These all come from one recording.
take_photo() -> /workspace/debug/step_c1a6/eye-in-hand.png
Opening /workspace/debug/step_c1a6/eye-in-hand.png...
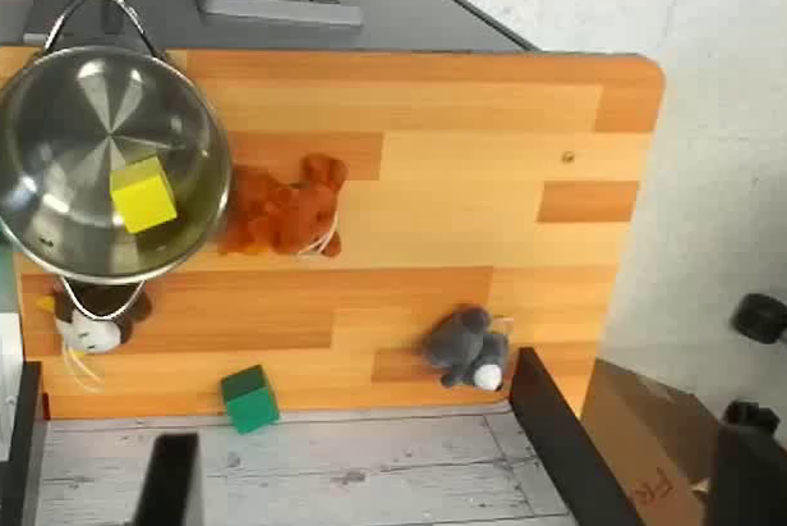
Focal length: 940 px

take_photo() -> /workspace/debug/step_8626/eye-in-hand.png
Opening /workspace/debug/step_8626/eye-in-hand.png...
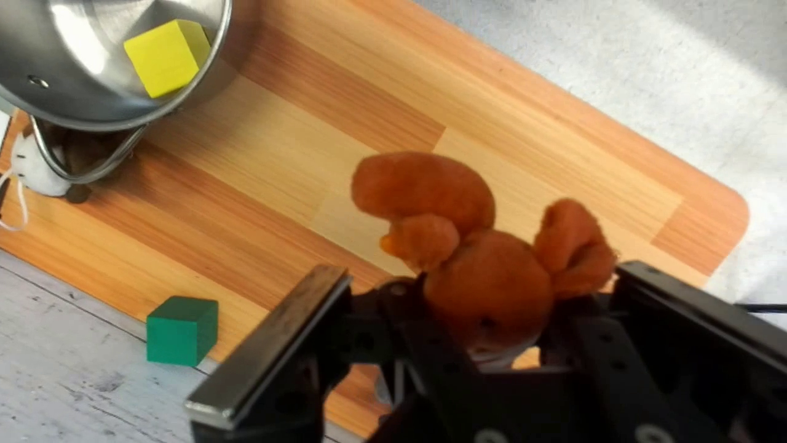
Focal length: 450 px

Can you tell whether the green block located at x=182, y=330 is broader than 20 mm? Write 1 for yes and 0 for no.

1

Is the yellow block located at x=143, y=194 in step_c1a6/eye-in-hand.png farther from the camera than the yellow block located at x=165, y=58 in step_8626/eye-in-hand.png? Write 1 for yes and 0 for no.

1

